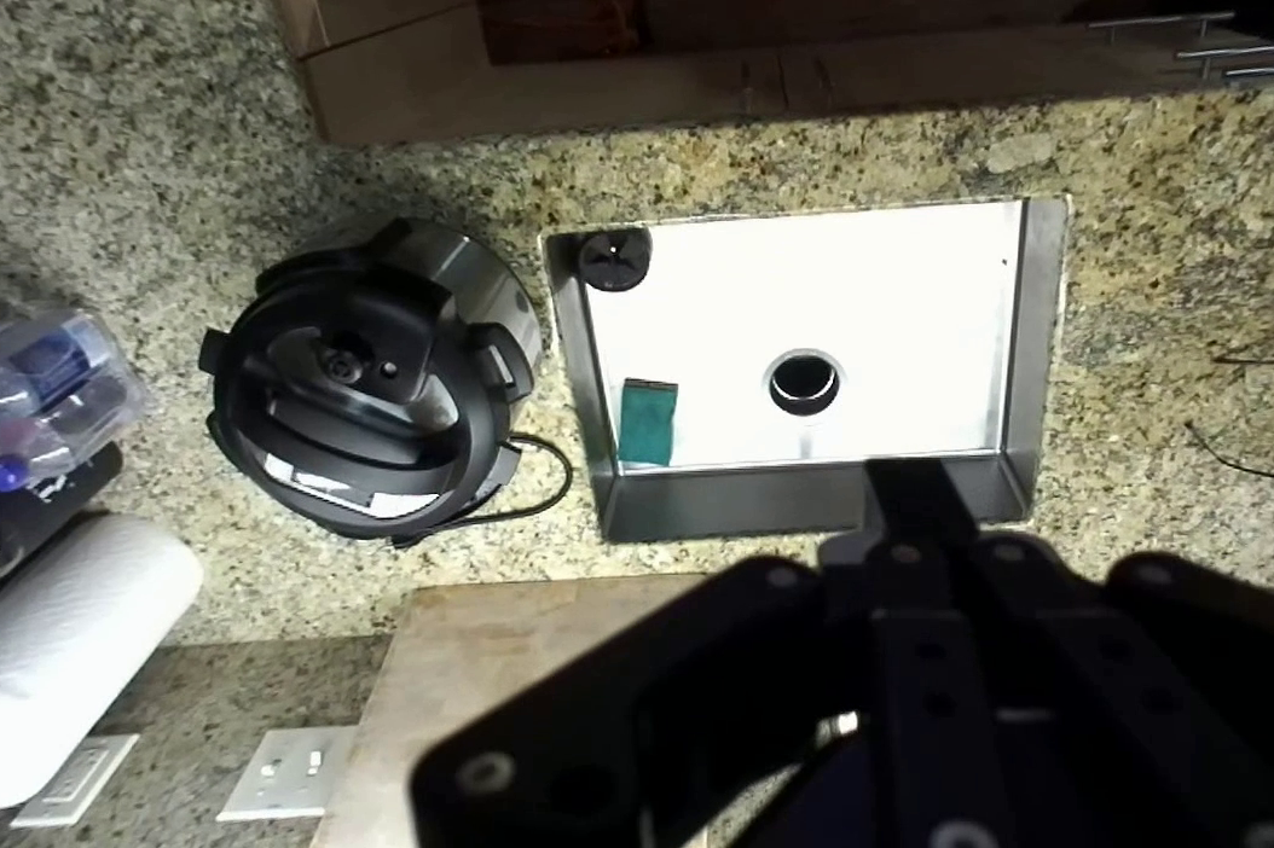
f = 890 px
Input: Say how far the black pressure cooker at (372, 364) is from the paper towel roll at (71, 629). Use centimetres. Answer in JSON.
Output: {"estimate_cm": 50.7}
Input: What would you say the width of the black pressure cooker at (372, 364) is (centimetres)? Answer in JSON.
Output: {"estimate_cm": 24.6}
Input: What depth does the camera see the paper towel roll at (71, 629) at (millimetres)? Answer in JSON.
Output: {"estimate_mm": 875}
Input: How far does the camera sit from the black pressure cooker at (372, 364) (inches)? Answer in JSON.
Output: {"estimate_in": 26.0}
